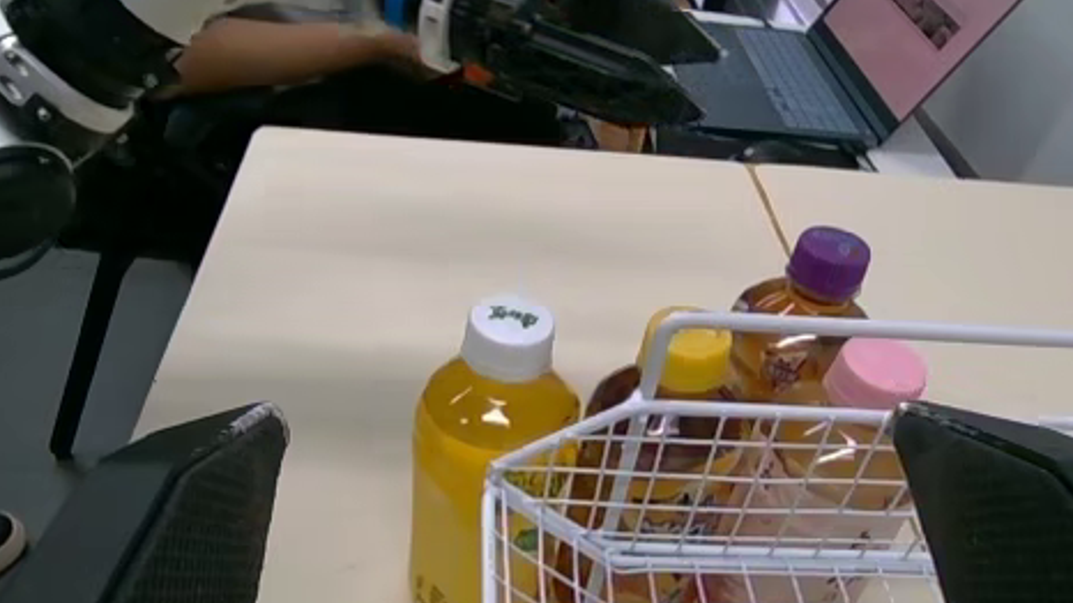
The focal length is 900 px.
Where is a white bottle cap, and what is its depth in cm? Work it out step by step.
Pixel: (510, 330)
Edge pixels: (465, 334), (552, 342)
Span in pixels = √((552 − 465)² + (342 − 334)²) = 87 px
True span ≈ 2.9 cm
Distance = focal length × true span ÷ span in pixels = 900 × 2.9 ÷ 87 = 30.0 cm
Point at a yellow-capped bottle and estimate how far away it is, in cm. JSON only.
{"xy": [493, 399], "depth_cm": 30.1}
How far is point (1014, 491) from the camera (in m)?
0.078
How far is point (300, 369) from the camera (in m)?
0.483
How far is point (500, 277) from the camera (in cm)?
56.3
